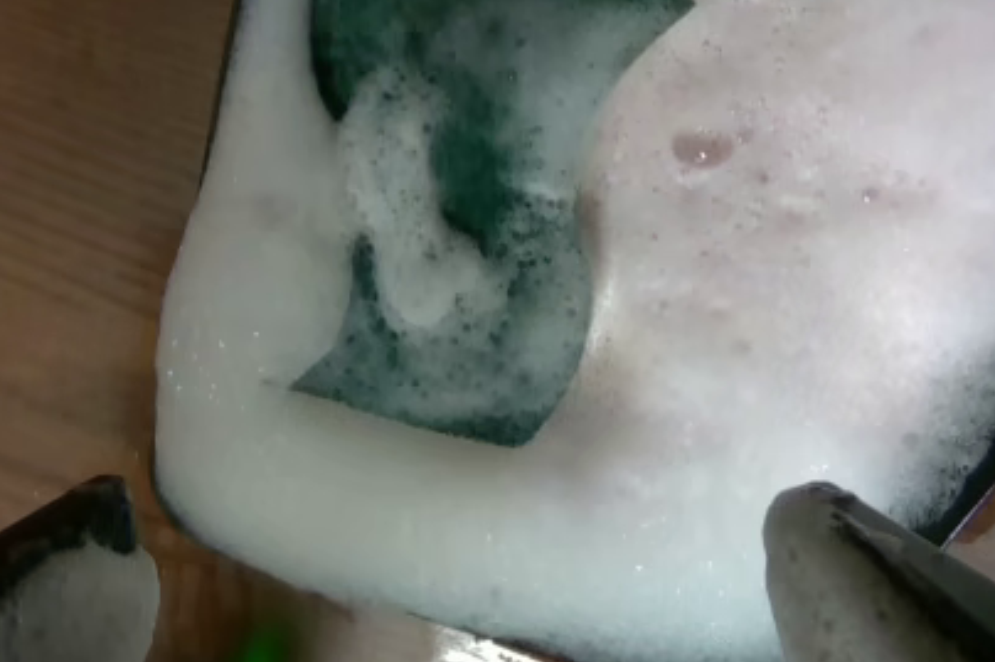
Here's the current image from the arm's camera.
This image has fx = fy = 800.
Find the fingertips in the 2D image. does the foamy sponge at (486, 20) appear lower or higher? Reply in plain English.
In the 2D image, the foamy sponge at (486, 20) appears higher than the fingertips.
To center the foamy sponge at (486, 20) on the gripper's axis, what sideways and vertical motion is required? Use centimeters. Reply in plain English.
To center the foamy sponge at (486, 20) on the tool axis, the gripper moves 0.6 centimetres to the right and 4.3 centimetres up.
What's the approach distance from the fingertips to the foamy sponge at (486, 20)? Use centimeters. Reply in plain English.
Looking down the gripper's axis, the fingertips are behind the foamy sponge at (486, 20) by 8.4 centimetres.
